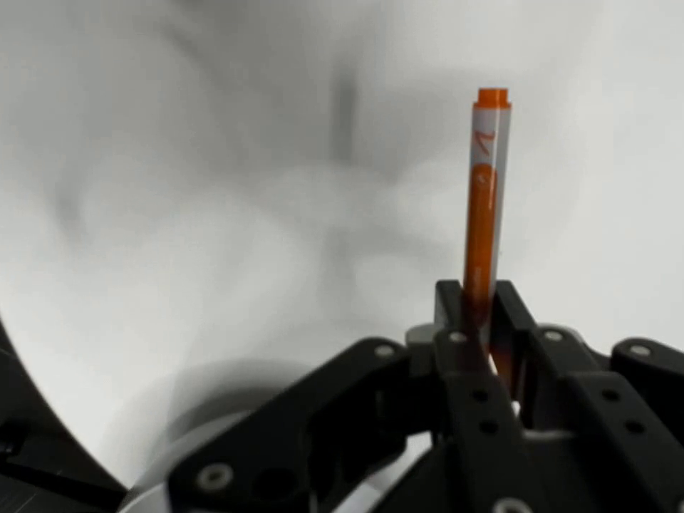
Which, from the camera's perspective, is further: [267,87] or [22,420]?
[22,420]

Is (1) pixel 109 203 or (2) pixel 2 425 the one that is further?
(2) pixel 2 425

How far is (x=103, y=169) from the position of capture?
9.77 inches

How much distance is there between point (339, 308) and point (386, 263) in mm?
38

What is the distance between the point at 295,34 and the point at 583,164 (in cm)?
15.5

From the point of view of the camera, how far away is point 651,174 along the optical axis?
0.265 meters

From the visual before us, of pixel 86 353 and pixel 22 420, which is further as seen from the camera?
pixel 22 420

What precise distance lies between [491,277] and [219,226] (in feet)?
0.512

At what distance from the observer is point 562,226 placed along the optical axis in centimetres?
27.7

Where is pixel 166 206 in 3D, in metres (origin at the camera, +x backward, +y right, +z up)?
(-0.259, -0.084, 0.024)

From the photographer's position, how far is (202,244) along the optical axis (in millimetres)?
269

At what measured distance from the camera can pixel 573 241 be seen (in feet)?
0.926

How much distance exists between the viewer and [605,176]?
26.4cm

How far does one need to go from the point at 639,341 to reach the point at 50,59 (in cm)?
24.0

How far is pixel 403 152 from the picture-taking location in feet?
0.828

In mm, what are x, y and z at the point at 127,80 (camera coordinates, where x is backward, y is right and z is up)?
(-230, -91, 75)

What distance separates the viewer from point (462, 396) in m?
0.096

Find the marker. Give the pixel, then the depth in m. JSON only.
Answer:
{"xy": [485, 192], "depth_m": 0.141}
